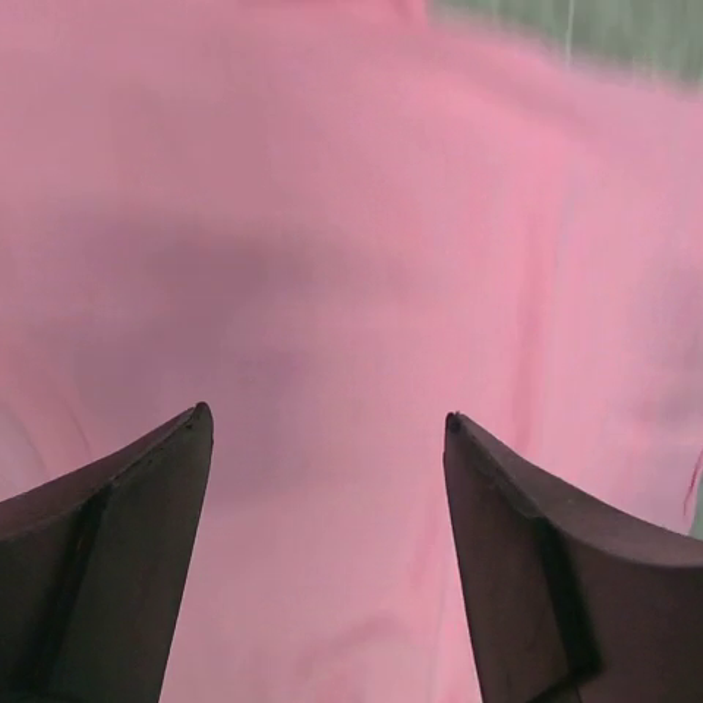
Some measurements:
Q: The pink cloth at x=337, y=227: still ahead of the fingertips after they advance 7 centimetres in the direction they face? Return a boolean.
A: True
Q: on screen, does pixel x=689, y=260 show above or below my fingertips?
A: Above
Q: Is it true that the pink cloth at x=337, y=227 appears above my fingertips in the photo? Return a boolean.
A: True
